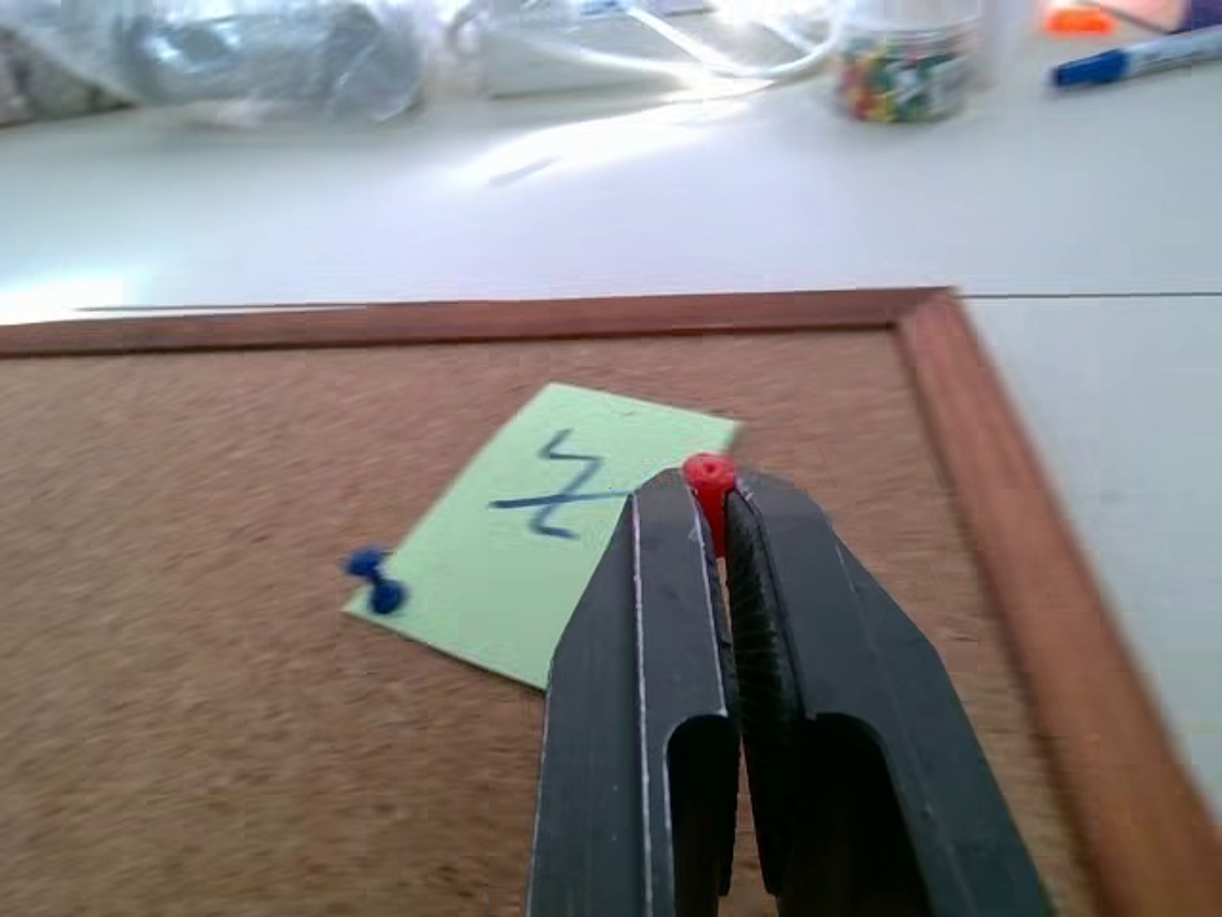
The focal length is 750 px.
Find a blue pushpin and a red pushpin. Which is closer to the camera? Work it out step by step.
Blue pushpin: at (375, 579), depth ≈ 13.8 cm
Red pushpin: at (709, 474), depth ≈ 9.4 cm
Depths: 9.4 < 13.8
Closer to the camera: red pushpin
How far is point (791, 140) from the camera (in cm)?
33.0
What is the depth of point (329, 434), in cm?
18.4
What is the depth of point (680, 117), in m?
0.367
